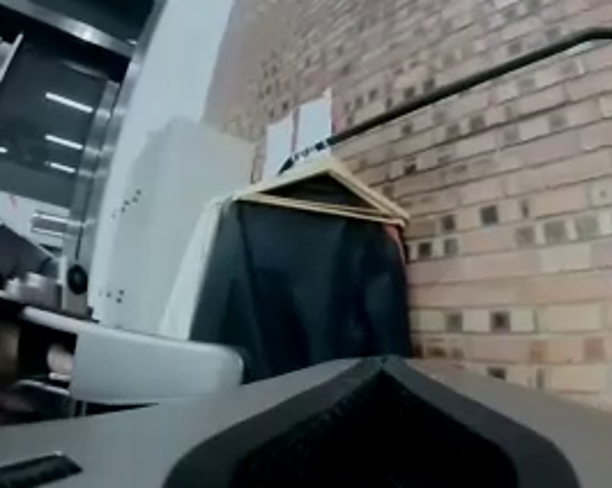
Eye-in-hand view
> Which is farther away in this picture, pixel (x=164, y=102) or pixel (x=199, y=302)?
pixel (x=164, y=102)
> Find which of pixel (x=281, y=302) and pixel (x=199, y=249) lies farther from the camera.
pixel (x=199, y=249)
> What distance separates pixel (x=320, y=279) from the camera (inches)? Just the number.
32.1
